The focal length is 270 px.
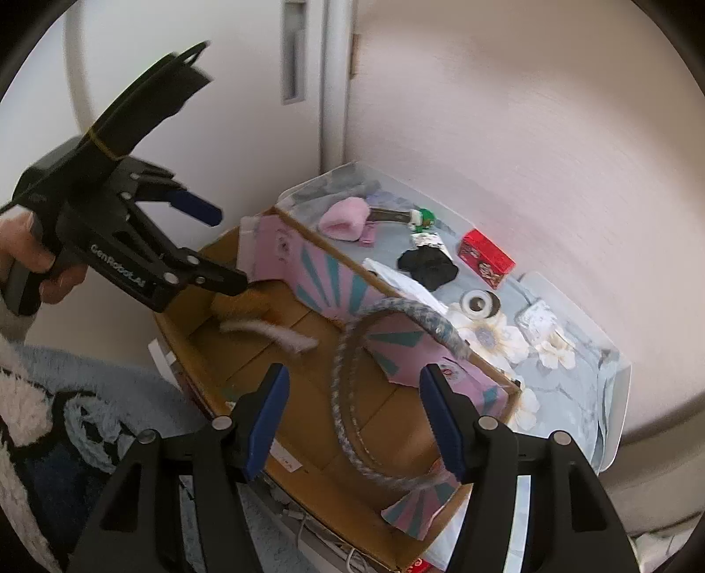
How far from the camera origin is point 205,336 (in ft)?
0.945

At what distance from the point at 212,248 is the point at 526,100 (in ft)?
1.397

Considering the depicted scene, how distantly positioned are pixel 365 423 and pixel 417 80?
452 mm

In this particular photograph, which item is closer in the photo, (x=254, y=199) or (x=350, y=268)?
(x=350, y=268)

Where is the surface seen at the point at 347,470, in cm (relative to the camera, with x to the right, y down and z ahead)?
(-0.2, 16.4, 21.9)

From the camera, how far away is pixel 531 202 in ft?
0.967

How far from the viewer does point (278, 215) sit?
0.282m

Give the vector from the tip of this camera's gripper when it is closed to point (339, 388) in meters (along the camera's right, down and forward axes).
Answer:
(-0.011, 0.051, 0.120)

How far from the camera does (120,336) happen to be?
302mm

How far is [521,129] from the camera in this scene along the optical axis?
0.797 feet

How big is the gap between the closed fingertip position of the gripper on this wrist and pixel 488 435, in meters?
0.076

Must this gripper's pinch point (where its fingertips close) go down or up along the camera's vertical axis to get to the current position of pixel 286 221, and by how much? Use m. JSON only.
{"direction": "up", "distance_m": 0.119}

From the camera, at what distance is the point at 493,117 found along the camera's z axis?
259 millimetres

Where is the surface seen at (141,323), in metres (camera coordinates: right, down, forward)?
(-0.325, 0.039, 0.328)

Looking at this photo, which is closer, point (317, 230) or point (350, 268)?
point (350, 268)

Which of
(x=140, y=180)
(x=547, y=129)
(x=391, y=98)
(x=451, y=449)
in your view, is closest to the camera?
(x=451, y=449)

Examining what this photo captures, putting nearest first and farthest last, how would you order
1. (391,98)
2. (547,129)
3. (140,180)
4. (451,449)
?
(451,449) → (140,180) → (547,129) → (391,98)

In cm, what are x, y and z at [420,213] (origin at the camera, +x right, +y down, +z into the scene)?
(11.6, -13.7, 41.5)

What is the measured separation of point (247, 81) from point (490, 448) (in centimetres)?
42.7

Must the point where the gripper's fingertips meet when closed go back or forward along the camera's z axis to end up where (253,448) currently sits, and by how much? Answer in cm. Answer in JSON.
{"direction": "back", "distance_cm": 6.2}

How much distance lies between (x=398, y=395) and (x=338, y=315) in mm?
107

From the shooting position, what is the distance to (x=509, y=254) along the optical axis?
36.3 centimetres

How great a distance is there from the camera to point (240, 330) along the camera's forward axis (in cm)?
28.5

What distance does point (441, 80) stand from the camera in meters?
0.268

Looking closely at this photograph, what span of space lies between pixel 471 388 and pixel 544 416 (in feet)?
0.526

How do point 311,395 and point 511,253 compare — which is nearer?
point 311,395

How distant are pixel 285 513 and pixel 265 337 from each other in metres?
0.192
